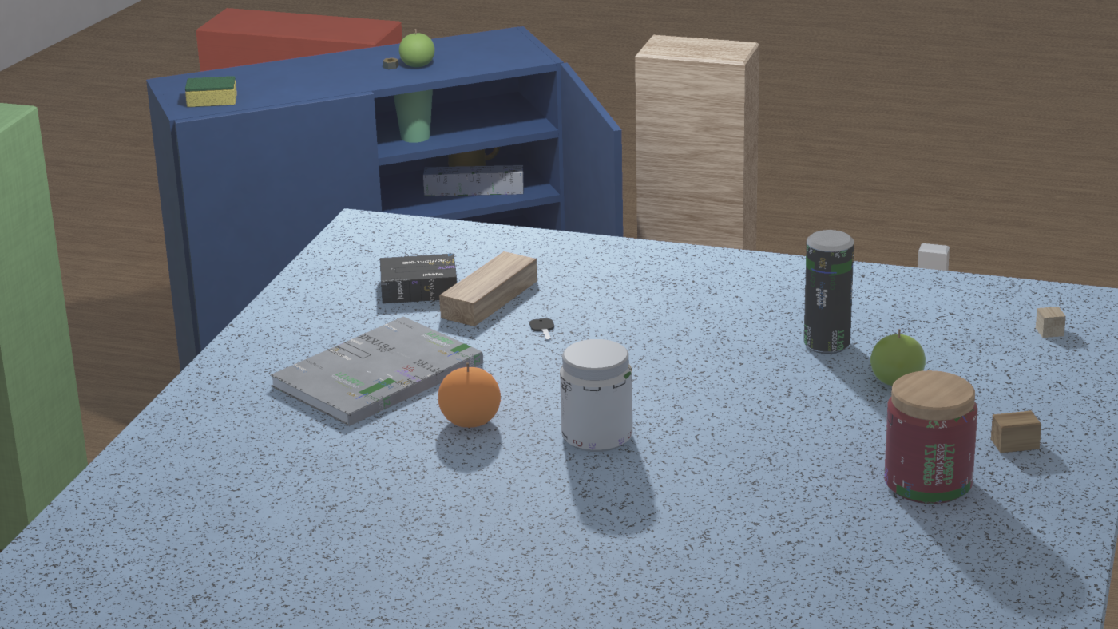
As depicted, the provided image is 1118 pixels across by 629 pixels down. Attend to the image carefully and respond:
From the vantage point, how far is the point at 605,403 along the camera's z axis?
87.49 inches

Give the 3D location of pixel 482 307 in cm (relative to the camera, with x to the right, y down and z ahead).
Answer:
(-9.0, -0.8, 253.1)

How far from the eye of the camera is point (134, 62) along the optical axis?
6.13 metres

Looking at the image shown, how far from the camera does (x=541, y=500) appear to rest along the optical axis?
2169 millimetres

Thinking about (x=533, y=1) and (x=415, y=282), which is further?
(x=533, y=1)

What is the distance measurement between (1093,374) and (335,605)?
2.968ft

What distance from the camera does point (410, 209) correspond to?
160.72 inches

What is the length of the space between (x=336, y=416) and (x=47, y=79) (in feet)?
12.97

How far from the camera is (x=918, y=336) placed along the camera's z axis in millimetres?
2473

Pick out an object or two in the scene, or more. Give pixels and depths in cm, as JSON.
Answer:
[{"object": "box", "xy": [416, 277], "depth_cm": 258.3}]

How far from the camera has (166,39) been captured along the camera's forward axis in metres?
6.31

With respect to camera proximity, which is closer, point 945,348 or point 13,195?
point 945,348

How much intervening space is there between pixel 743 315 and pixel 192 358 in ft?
5.80

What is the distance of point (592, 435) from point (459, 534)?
202 mm

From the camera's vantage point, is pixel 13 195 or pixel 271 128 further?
pixel 271 128

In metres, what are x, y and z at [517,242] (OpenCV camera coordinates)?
(-0.052, -0.092, 2.739)

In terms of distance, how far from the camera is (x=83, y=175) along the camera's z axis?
17.641ft

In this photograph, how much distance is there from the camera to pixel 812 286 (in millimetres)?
2408
